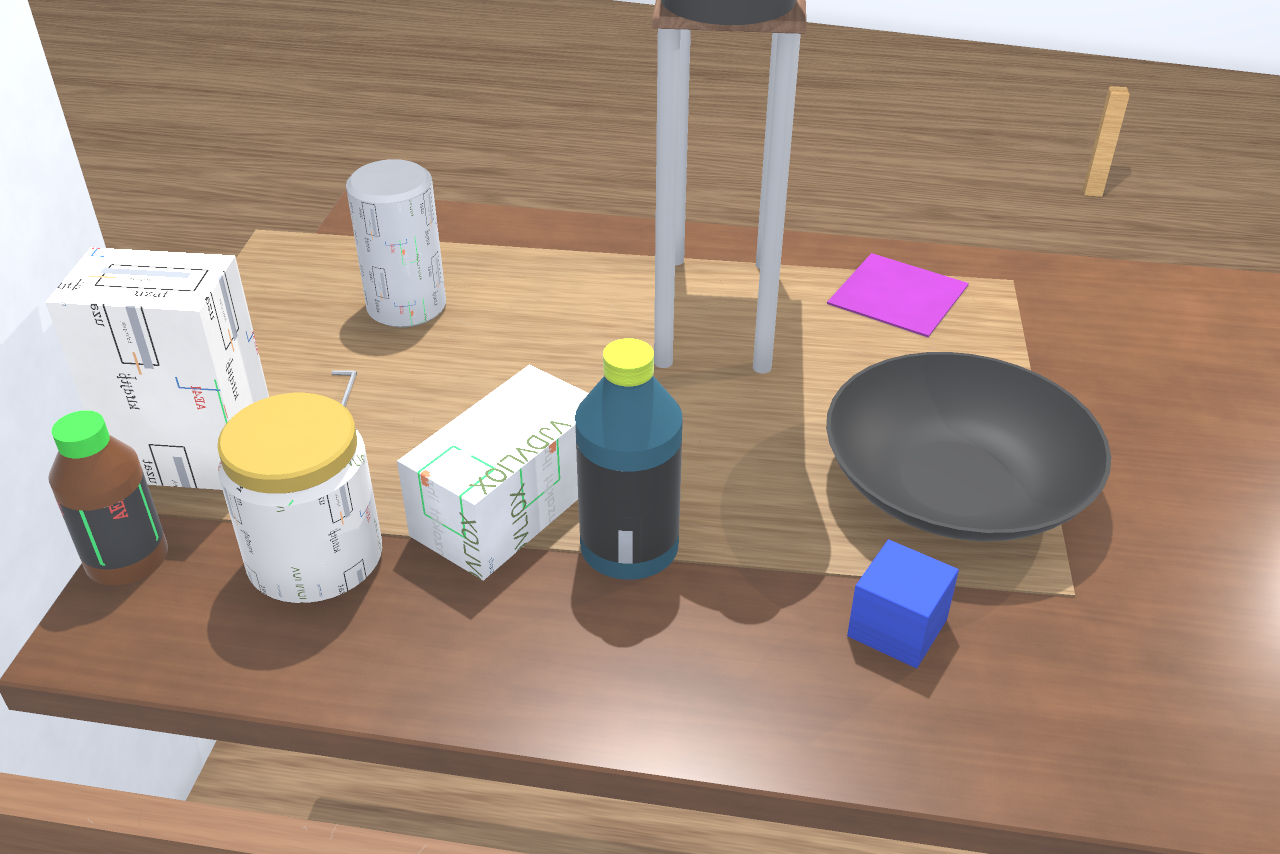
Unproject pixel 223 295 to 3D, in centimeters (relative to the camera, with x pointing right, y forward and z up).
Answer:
(-27.0, 80.8, 8.5)

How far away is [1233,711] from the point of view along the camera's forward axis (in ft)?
2.40

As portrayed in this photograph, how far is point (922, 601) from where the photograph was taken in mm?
735

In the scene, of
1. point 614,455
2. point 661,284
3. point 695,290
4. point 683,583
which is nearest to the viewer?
point 614,455

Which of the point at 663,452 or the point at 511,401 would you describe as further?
the point at 511,401

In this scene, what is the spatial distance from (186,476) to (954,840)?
0.56m

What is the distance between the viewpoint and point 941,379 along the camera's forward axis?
92.8 cm

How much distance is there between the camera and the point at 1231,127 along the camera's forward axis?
311.3 centimetres

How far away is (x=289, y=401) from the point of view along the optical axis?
775mm

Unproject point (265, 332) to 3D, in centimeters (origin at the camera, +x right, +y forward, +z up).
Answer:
(-30.6, 101.9, 7.7)

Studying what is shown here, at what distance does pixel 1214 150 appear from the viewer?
3.02 m

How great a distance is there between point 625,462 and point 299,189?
2.33 metres

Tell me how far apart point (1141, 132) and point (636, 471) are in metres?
2.76

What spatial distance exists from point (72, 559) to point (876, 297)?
34.29 inches

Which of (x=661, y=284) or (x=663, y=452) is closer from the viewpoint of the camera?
(x=663, y=452)

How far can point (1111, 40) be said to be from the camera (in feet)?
11.21

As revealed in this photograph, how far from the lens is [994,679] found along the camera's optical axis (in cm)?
74.9
